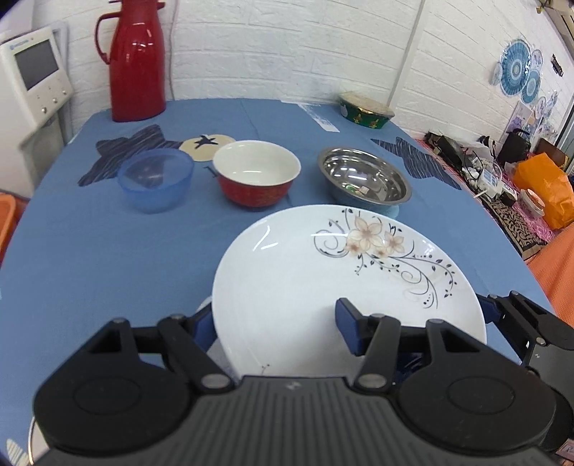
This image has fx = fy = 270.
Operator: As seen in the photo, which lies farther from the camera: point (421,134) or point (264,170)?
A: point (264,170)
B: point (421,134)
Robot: B
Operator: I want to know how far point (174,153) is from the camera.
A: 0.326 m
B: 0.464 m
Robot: A
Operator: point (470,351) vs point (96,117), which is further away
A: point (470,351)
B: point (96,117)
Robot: B
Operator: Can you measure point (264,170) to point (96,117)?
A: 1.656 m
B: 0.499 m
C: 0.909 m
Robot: B
